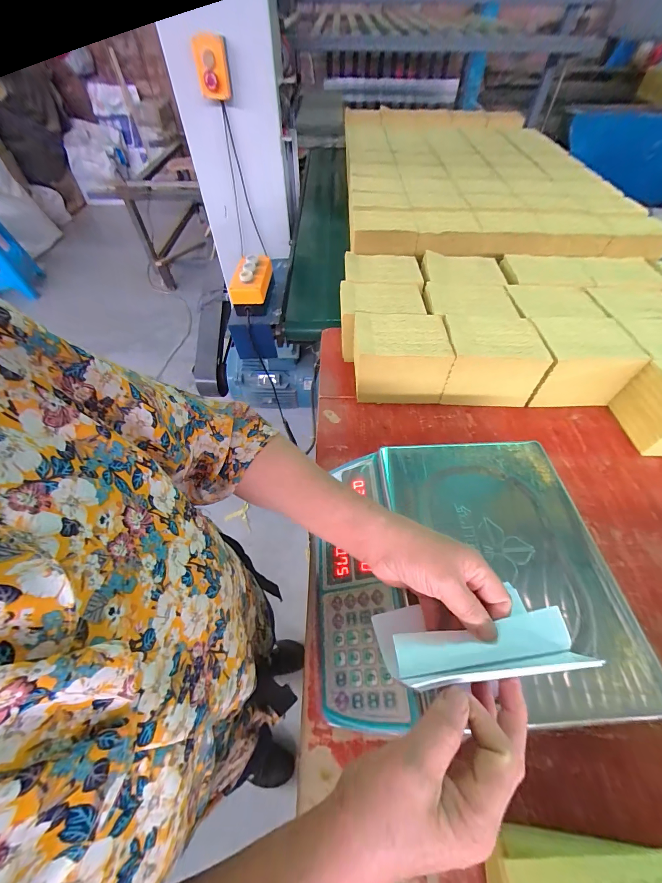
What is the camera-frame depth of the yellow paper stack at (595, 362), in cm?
61.8
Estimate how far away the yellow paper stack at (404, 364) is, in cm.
62.1
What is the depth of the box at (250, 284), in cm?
75.5
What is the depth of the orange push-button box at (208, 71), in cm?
79.8
